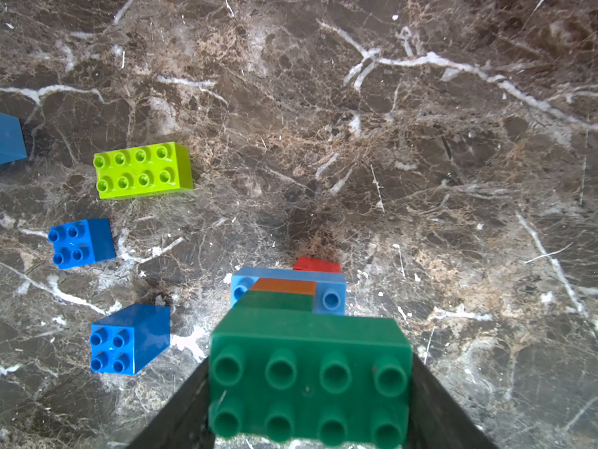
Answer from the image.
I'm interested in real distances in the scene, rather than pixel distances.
distance from the point at (x=536, y=210) to the point at (x=138, y=338) is roughly 30 cm
Taking depth into account, the point at (x=169, y=140) and the point at (x=33, y=369) are 23 cm apart.
The camera is separated from the point at (x=536, y=210) by 18 cm.
Of the point at (x=478, y=350) and the point at (x=33, y=369), the shallower in depth is the point at (x=478, y=350).
